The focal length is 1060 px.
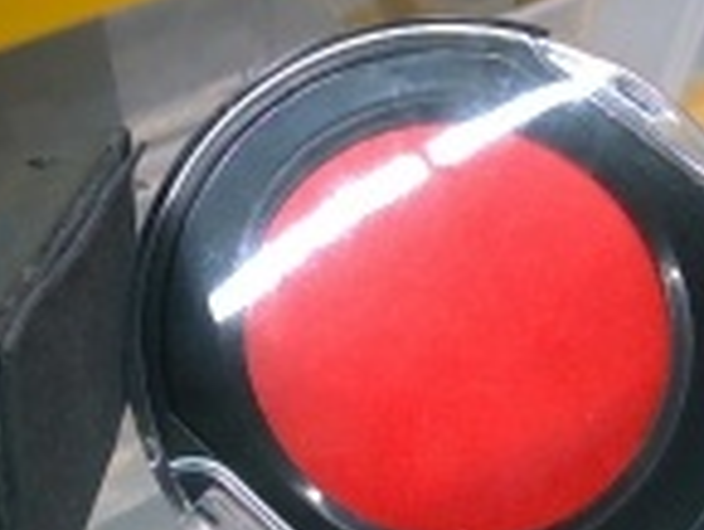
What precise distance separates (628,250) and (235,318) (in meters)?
0.031

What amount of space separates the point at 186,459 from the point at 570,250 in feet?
0.109

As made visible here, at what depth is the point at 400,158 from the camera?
0.280 feet

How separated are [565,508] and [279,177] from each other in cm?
3.3

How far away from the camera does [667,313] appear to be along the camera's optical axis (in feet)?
0.273

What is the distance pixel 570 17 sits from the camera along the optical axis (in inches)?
5.41

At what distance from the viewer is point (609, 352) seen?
0.270 feet

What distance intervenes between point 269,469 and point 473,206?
0.083ft

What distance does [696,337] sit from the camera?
83 mm

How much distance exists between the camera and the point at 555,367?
0.082m

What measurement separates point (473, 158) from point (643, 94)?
0.015 metres

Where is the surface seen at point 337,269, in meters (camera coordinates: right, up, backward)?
(-0.001, 0.000, -0.083)

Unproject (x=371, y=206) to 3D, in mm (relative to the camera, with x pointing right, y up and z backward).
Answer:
(2, 5, -84)

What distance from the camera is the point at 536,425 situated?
81 mm

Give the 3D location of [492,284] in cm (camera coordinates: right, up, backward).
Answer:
(1.1, -0.1, -8.2)

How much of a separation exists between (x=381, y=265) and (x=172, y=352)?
17 mm

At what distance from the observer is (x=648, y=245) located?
0.275ft

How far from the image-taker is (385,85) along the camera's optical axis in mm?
87
